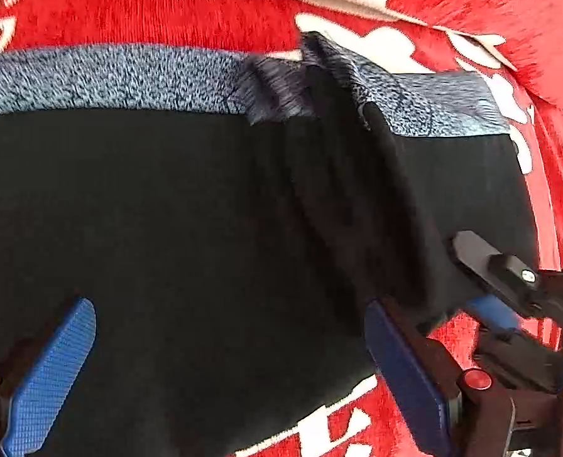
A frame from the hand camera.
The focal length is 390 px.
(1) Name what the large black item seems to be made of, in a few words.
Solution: Soft, stretchy fabric
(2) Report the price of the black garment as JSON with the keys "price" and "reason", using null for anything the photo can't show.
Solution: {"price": null, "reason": "The photo doesn't show what the garment cost."}
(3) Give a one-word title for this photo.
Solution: Laundry
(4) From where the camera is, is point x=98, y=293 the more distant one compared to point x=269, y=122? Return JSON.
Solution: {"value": false}
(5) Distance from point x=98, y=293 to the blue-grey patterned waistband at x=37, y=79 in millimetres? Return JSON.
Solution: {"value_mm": 100}
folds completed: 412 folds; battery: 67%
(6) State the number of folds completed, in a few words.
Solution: 412 folds
